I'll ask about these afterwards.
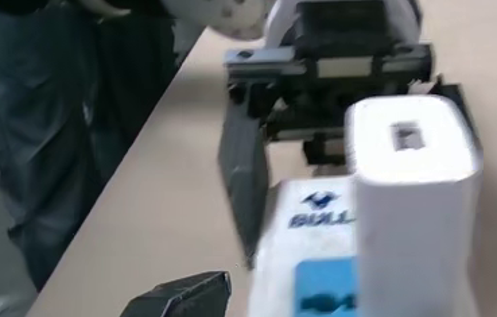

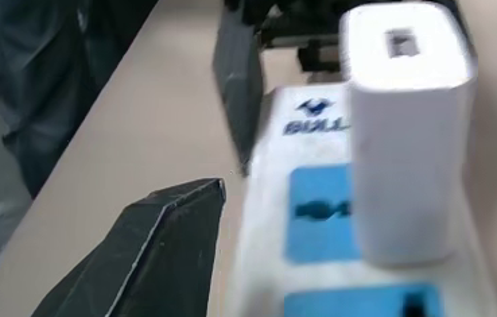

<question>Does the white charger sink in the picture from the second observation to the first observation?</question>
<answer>yes</answer>
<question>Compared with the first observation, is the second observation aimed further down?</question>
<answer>yes</answer>
